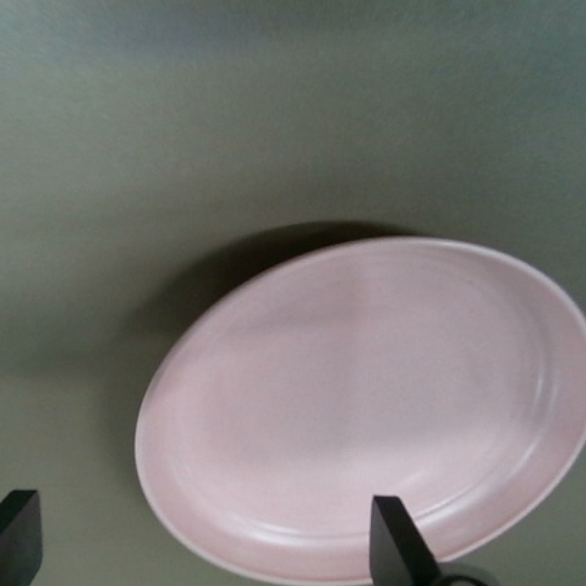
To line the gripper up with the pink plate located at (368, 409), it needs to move 6.7 centimeters right.
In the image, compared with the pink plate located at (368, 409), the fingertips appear lower.
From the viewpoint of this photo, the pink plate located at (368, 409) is 25.3 centimeters away.
